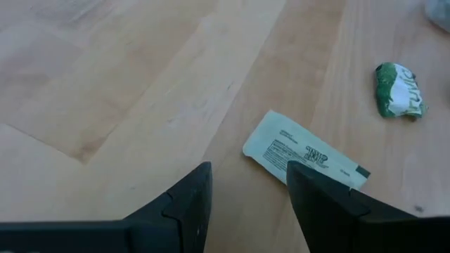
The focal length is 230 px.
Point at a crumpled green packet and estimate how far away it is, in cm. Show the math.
Pixel: (399, 89)
Endpoints: (375, 91), (419, 90)
Span in the image = sqrt((419 - 375)**2 + (91 - 90)**2) = 44 px
True span ~ 3.0 cm
Depth = focal length * true span / span in the image = 230 * 3.0 / 44 = 15.7 cm
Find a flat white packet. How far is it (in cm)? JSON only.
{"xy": [306, 152], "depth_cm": 12.0}
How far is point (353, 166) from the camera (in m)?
0.12
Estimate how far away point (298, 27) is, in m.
0.17
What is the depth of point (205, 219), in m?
0.09
